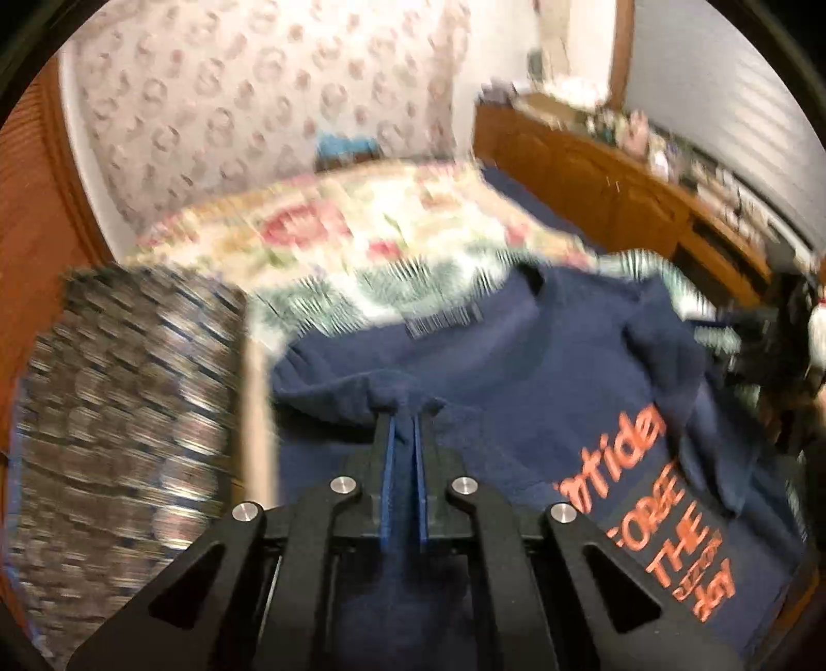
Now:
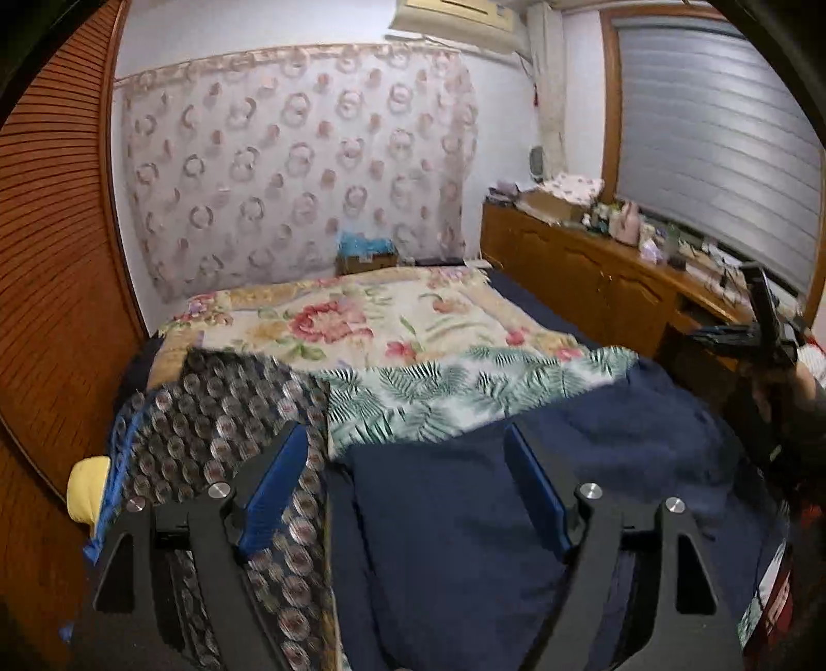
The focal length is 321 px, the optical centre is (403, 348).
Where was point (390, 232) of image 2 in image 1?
[373, 130]
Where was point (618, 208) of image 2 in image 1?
[626, 118]
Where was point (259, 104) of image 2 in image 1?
[222, 16]
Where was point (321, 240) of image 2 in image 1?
[298, 144]
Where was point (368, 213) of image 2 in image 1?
[348, 112]
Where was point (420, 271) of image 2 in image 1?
[406, 167]
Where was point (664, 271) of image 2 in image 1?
[676, 189]
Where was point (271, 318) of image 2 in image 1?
[239, 227]
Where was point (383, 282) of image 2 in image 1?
[364, 179]
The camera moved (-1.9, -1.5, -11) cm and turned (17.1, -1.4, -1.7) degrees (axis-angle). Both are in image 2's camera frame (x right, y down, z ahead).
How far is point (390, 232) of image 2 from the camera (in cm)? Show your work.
Match in image 1: (373, 130)
Lens distortion: too large to triangulate
Depth by eye ≈ 197.6 cm
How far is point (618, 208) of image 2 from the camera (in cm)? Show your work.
Match in image 1: (626, 118)
Lens distortion: too large to triangulate
Depth by eye ≈ 142.7 cm
